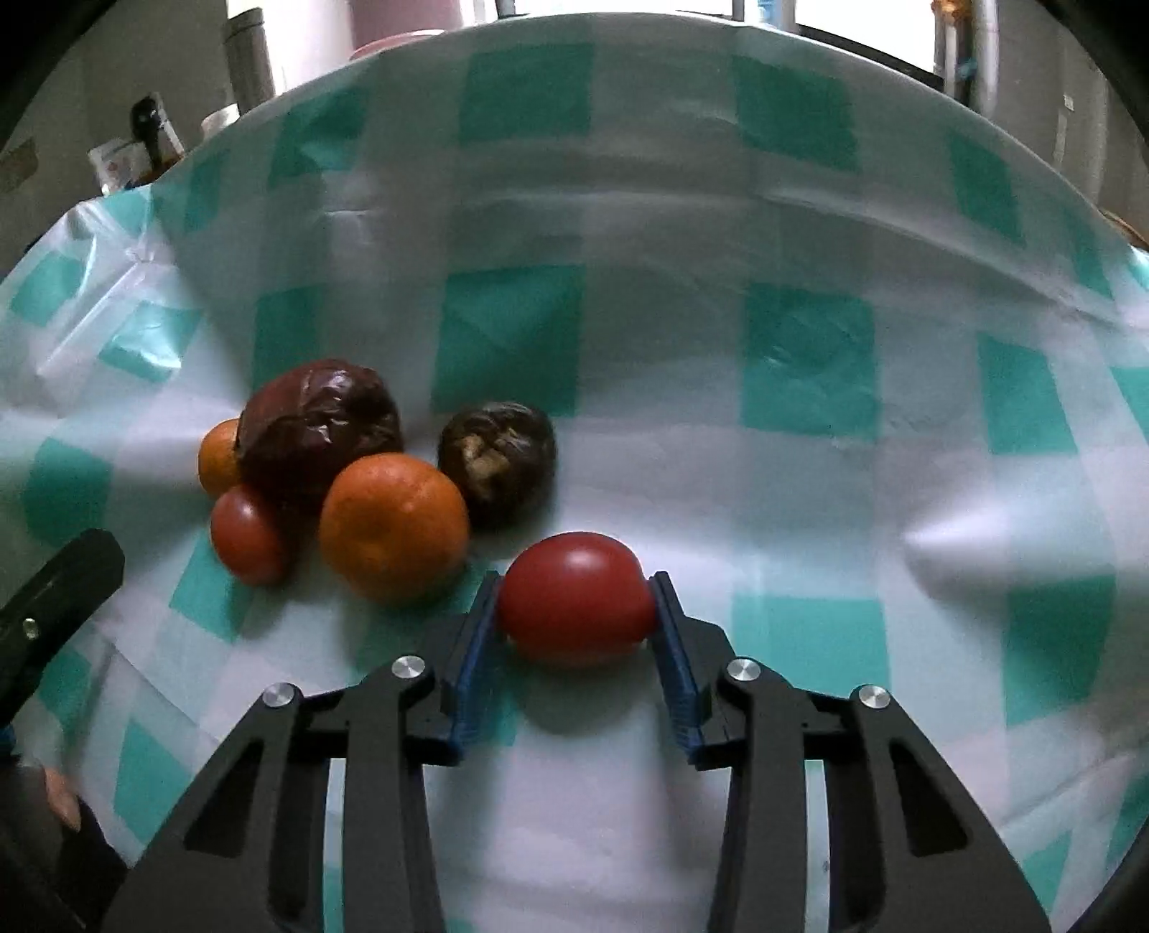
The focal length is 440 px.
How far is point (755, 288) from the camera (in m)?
0.140
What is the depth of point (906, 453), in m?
0.132
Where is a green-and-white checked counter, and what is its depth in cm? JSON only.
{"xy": [788, 445], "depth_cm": 14.2}
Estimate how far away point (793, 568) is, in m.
0.132
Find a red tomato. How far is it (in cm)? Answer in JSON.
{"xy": [574, 606], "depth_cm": 9.9}
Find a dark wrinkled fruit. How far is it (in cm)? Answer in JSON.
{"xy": [498, 453], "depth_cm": 13.6}
